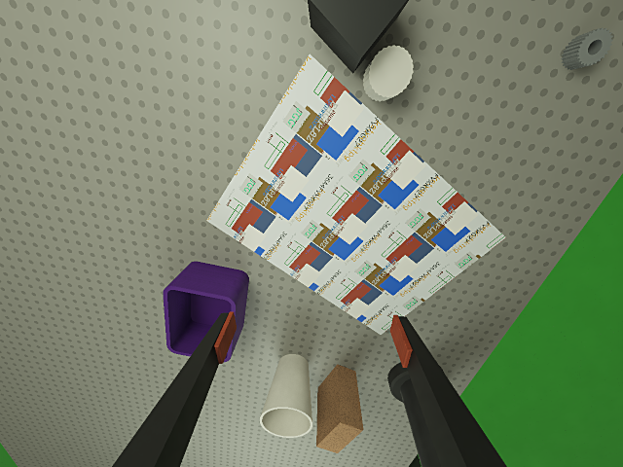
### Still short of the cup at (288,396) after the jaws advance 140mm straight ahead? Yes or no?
no

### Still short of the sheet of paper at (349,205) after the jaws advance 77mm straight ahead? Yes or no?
yes

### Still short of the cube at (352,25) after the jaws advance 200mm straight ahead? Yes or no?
no

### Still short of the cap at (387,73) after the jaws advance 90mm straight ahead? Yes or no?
yes

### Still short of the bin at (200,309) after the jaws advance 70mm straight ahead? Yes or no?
yes

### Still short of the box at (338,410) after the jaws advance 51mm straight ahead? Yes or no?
yes

